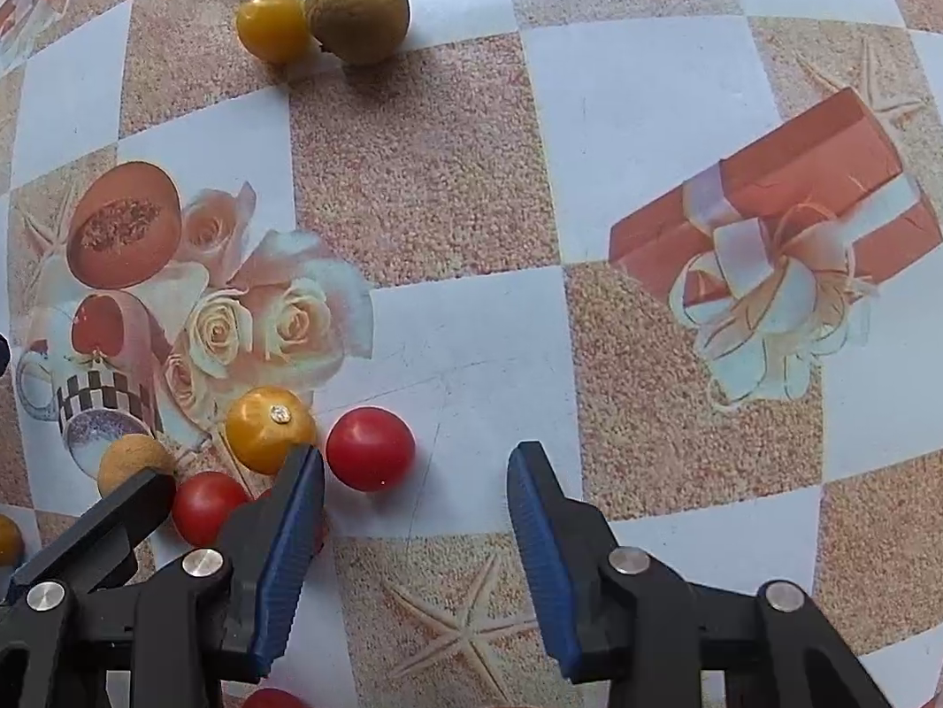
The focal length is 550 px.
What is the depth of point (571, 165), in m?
0.125
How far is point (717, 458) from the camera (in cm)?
11.5
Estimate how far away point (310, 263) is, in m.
0.140
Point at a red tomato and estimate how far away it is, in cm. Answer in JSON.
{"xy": [370, 450], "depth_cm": 12.0}
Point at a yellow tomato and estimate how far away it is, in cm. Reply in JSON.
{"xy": [266, 422], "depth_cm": 12.4}
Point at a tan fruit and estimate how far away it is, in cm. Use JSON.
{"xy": [355, 7], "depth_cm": 11.6}
